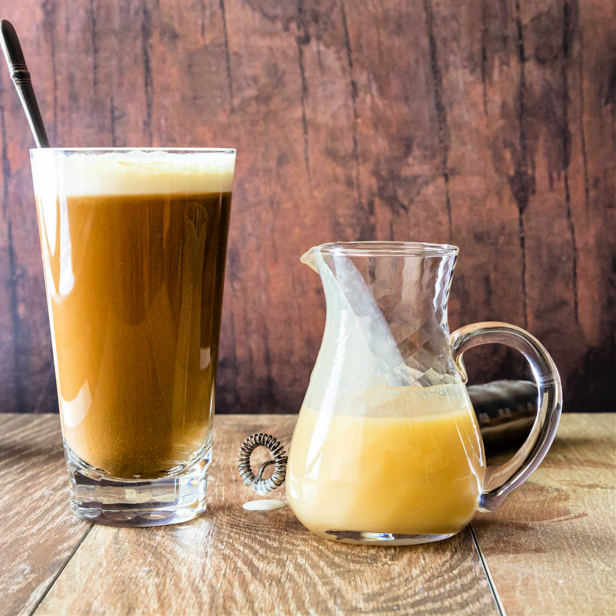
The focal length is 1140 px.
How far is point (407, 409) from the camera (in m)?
0.43
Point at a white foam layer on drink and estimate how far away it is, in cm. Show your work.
Location: (132, 173)
Edges: (34, 173), (231, 171)
Size in the image = √((231 − 34)² + (173 − 171)²) = 197 px
True size ≈ 7.9 cm
Distance from the camera = focal length × true size / size in the image = 1140 × 7.9 / 197 = 45.7 cm
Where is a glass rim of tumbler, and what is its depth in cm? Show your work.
Location: (135, 150)
Edges: (31, 150), (234, 150)
Size in the image = 234 − 31 = 203 px
True size ≈ 8.2 cm
Distance from the camera = focal length × true size / size in the image = 1140 × 8.2 / 203 = 46.0 cm
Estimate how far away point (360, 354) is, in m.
0.44
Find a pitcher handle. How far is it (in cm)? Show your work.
Location: (545, 404)
Edges: (508, 323), (523, 482)
Size in the image = √((523 − 508)² + (482 − 323)²) = 160 px
True size ≈ 6.4 cm
Distance from the camera = focal length × true size / size in the image = 1140 × 6.4 / 160 = 45.6 cm
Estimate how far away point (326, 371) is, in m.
0.45
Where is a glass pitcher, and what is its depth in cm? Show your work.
Location: (398, 404)
Edges: (390, 542), (405, 242)
Size in the image = √((405 − 390)² + (542 − 242)²) = 300 px
True size ≈ 11.6 cm
Distance from the camera = focal length × true size / size in the image = 1140 × 11.6 / 300 = 44.1 cm
